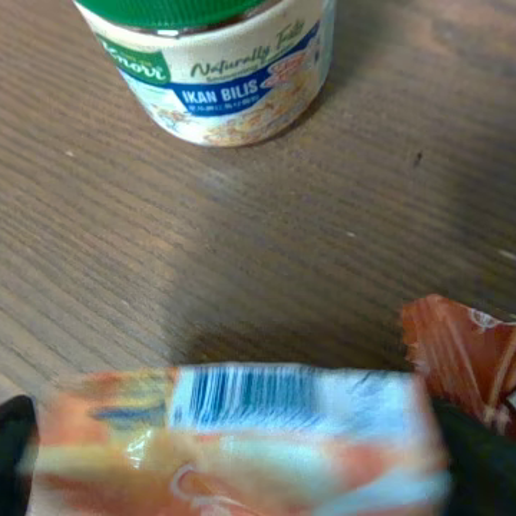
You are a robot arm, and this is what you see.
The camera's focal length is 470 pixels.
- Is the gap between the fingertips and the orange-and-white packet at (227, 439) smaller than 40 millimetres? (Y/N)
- Y
